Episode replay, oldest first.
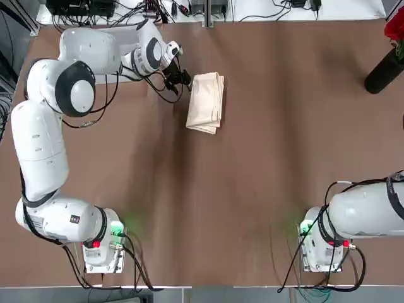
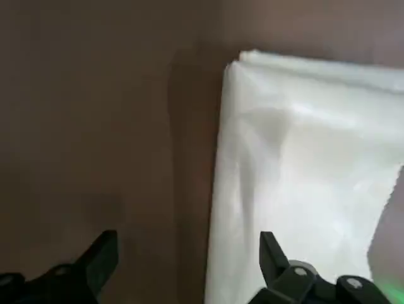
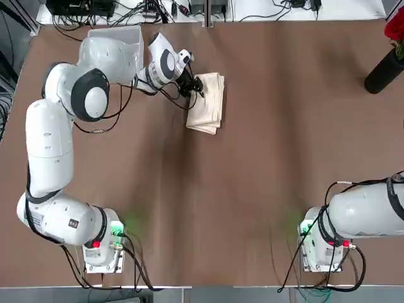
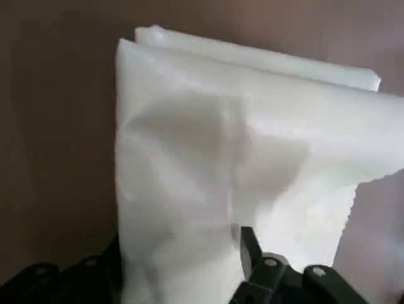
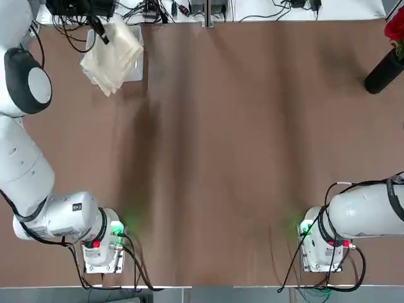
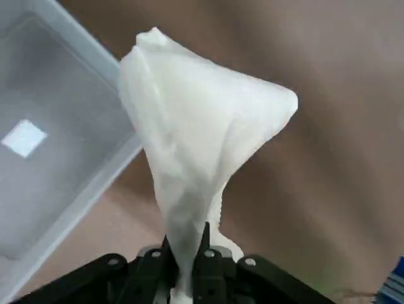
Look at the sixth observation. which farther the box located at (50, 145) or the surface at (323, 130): surface at (323, 130)
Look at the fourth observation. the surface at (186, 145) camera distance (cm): 12.4
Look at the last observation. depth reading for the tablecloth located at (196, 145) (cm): 13.9
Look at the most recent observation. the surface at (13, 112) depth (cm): 34.7
